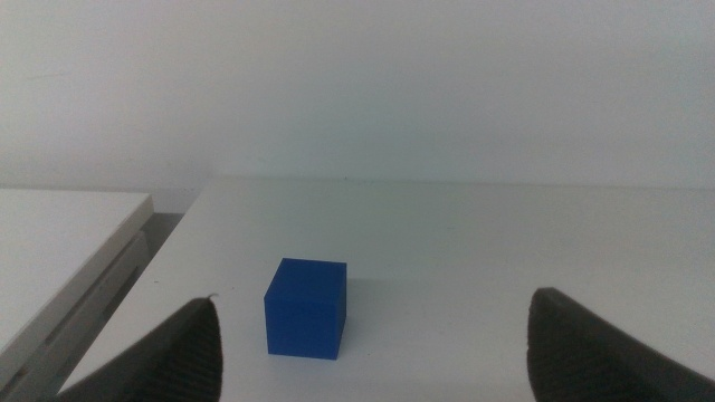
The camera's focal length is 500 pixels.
Prompt: whats closer to the camera the point at (182, 150) or the blue cube seen at (306, 307)
Use a full sentence.
Response: The point at (182, 150) and the blue cube seen at (306, 307) differ in depth, and the closer of them is the blue cube seen at (306, 307).

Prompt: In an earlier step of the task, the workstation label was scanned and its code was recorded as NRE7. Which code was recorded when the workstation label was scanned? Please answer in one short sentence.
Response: The recorded workstation code was NRE7.

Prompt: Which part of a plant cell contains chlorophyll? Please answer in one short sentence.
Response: Chlorophyll is contained in the chloroplasts.

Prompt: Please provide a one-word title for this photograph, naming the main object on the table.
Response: Cube

Prompt: I need to know: is the point at (180, 262) over 10 in from the camera?
Response: yes

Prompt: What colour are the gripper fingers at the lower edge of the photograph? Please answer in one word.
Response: Black

Prompt: I want to know how far the point at (87, 18) is from the camera. Use a full sentence.
Response: Looking through the camera, the point at (87, 18) is about 22.5 in away.

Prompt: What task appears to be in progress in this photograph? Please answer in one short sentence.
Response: The gripper appears to be approaching a block on the table, possibly to grasp it.

